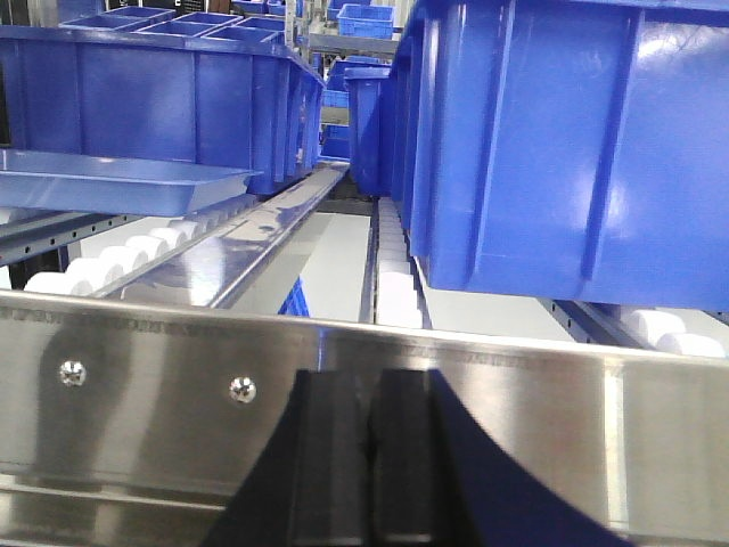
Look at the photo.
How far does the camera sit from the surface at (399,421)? 93 millimeters
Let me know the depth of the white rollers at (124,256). 336 millimeters
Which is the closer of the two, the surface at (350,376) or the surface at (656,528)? The surface at (350,376)
